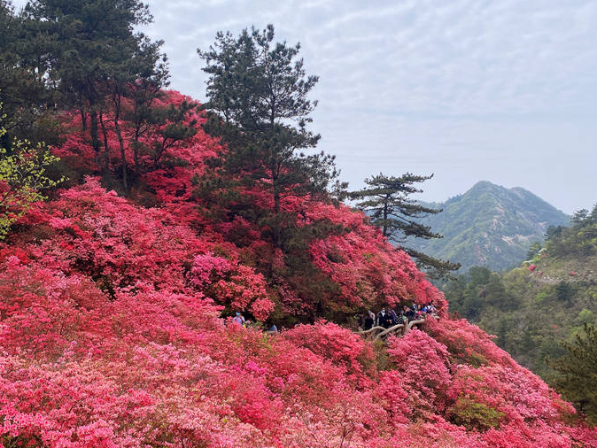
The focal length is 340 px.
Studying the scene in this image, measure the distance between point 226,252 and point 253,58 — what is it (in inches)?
399

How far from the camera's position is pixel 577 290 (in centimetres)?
5136

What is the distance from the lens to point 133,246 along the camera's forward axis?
1361 cm

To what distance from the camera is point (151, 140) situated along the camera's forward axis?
21557mm

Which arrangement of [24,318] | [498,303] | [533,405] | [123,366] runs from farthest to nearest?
[498,303] → [533,405] → [24,318] → [123,366]

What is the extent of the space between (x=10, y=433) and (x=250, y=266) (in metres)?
11.4

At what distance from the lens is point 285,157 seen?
56.5 feet

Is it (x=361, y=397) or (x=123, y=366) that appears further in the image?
(x=361, y=397)

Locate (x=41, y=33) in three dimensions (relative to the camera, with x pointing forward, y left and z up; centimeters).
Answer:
(1780, 1280, 953)

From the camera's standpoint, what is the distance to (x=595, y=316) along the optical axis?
148 ft

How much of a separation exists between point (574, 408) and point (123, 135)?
28272 millimetres

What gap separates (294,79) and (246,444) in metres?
16.1

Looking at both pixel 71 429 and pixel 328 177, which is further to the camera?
pixel 328 177

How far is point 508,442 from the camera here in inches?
418

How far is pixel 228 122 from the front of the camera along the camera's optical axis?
703 inches

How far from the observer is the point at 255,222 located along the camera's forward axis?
713 inches

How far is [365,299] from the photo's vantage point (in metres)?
18.7

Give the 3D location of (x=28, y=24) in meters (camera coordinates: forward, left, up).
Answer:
(17.77, 13.37, 9.93)

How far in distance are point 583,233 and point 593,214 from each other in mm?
14254

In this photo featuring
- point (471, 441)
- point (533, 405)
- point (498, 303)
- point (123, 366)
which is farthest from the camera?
point (498, 303)

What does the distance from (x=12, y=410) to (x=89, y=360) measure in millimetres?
2109

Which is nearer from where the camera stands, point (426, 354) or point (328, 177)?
point (426, 354)

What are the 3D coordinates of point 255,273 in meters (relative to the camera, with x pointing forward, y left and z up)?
(16.09, 1.99, -2.32)
